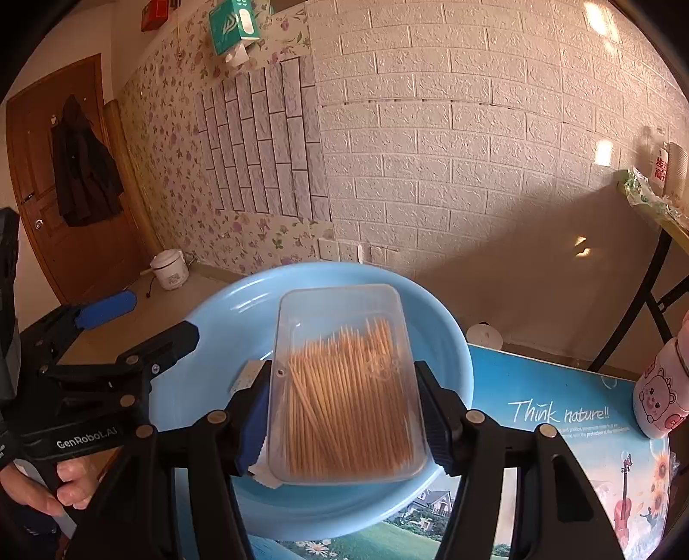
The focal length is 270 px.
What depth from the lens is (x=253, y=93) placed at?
68.0cm

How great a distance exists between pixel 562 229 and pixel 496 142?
0.983ft

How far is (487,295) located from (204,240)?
144.5 centimetres

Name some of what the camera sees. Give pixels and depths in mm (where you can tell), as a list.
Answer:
- blue basin (448, 340): 183 mm
- toothpick box (345, 388)
- desk (560, 388): 218 mm

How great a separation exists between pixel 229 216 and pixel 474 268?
1.06m

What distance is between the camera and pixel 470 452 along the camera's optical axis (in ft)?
0.20

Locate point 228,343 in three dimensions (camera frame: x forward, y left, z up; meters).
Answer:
(0.256, 0.124, -0.050)

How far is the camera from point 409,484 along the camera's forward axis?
0.10 metres

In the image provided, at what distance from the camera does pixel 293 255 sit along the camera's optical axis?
1093 millimetres

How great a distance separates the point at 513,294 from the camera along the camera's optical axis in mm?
726

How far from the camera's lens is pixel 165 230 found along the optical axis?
154.0 cm

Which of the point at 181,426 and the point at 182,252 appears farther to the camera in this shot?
the point at 182,252

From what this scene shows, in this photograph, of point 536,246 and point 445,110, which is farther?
point 536,246

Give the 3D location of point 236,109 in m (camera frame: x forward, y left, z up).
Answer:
(0.748, 0.411, 0.703)

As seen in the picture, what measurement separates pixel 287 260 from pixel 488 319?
84.5cm

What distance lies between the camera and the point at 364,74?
528 mm

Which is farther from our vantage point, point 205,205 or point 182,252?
point 182,252

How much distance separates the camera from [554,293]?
0.64 meters
